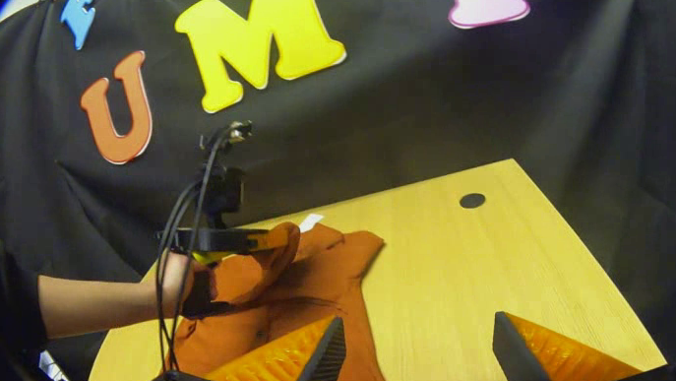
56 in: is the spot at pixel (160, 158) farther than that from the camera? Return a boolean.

False

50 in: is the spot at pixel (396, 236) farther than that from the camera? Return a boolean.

False

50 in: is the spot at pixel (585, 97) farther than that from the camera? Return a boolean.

False

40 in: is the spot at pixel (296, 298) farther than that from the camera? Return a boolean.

False

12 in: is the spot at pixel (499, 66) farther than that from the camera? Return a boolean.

True

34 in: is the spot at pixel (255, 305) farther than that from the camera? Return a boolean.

False

